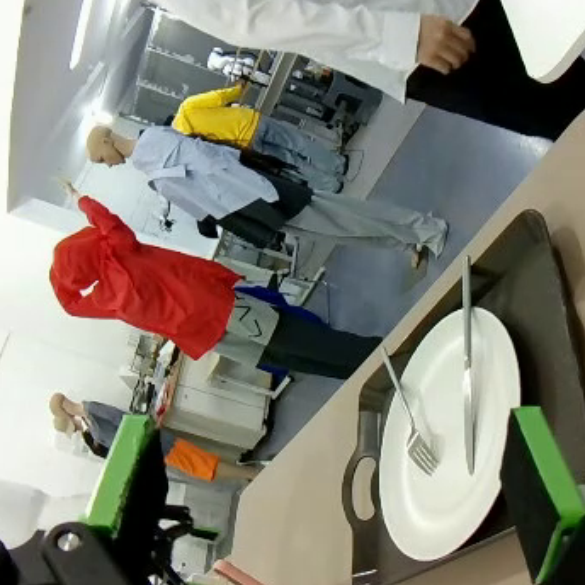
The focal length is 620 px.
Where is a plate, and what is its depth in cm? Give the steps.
Pixel: (436, 511)
Endpoints: (419, 558), (476, 307)
Size in pixels = √((476 - 419)² + (558 - 307)²) = 257 px
True size ≈ 25.7 cm
Depth = focal length · true size / size in pixels = 620 · 25.7 / 257 = 62.0 cm
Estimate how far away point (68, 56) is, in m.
4.29
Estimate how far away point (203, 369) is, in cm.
461.9
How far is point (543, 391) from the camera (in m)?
0.50
